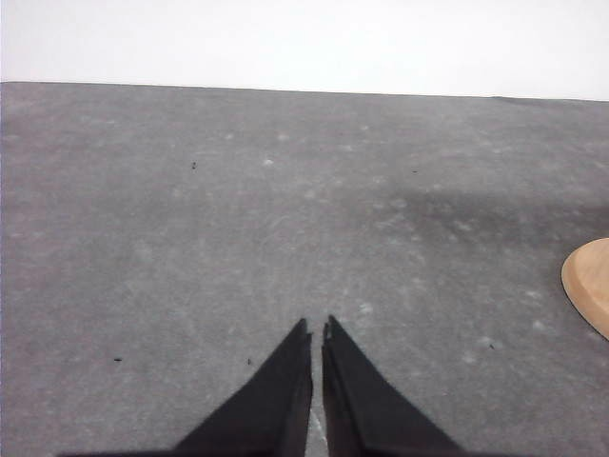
> Say the depth of point (39, 111). Use inches. Digits only.
22.1
> Is point (436, 276) or is point (379, 435) the farther one from the camera?
point (436, 276)
> Of point (481, 296) and point (32, 220), which lies nearer to the camera?
point (481, 296)
> Is point (125, 27) farther from the camera than point (117, 145), or is it the other way around?
point (125, 27)
> In three-dimensional space, how far apart are point (117, 145) and point (32, 220)? Use inches. Digits only.
6.3
> Tell me how far it is between point (39, 111) and point (481, 296). Use inches. Digits only.
22.5
